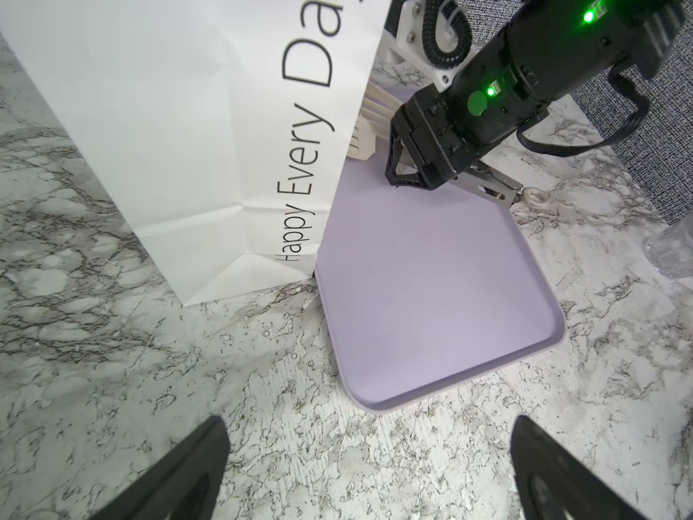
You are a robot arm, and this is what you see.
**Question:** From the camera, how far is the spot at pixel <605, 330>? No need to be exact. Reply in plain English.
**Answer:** The distance from the camera to the spot at pixel <605, 330> is 0.33m.

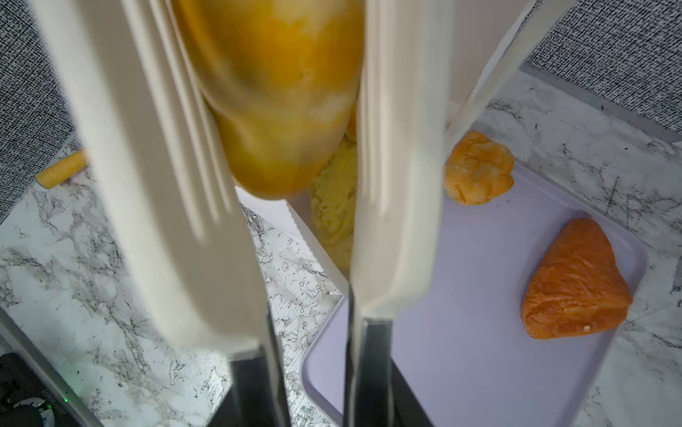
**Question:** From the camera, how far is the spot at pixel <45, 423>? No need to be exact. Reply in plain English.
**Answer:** The distance from the camera to the spot at pixel <45, 423> is 0.33m.

